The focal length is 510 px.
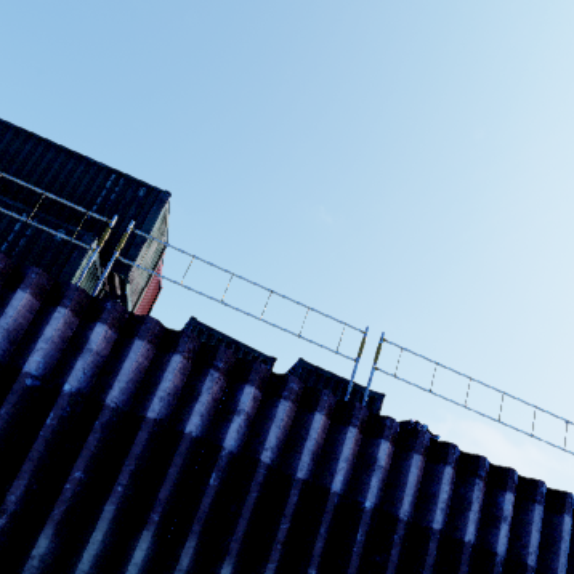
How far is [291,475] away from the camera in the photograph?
622 cm

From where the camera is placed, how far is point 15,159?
12.8 metres

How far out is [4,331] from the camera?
604 cm

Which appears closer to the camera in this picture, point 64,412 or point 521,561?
point 64,412

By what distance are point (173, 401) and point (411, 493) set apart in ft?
11.0

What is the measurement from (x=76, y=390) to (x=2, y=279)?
1702 mm

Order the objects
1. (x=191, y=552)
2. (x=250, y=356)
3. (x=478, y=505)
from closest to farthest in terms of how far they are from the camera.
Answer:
(x=191, y=552) < (x=478, y=505) < (x=250, y=356)

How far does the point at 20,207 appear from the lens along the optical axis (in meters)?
10.8

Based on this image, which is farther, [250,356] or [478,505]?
[250,356]

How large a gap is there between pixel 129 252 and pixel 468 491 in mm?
9179

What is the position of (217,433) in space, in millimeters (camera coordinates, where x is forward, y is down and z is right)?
(6264, 1895, -882)

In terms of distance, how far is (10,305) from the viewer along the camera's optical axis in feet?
20.3

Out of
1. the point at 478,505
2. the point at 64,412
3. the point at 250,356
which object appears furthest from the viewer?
the point at 250,356

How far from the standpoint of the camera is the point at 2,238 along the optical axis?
10.4 meters

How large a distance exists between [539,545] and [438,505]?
1.76m

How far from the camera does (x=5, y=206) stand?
10.7 metres

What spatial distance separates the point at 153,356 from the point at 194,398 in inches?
30.5

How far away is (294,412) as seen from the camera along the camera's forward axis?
6696 mm

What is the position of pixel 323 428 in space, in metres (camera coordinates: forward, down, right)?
(6.64, 1.94, 0.48)

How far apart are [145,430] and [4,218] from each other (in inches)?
266

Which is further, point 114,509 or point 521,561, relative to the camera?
point 521,561

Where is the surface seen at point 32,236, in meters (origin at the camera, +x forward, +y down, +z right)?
(10.57, -0.89, -5.07)

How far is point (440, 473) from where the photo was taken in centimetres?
677
